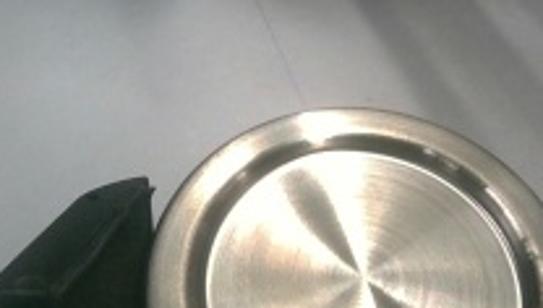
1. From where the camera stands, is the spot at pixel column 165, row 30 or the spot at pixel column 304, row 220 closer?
The spot at pixel column 304, row 220.
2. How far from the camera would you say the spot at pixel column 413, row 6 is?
Roughly 162 millimetres.
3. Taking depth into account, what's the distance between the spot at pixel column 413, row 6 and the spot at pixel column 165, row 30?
Roughly 70 millimetres.
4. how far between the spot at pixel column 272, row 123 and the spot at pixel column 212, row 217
Roughly 20 millimetres.
